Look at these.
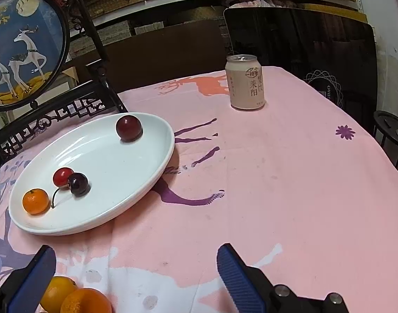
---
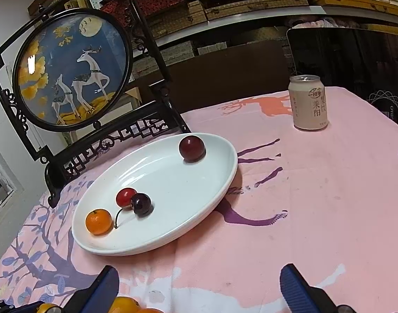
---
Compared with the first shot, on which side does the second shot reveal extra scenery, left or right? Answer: Left.
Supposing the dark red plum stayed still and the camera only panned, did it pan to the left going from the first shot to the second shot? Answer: Yes.
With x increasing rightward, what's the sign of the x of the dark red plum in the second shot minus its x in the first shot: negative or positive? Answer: Positive.
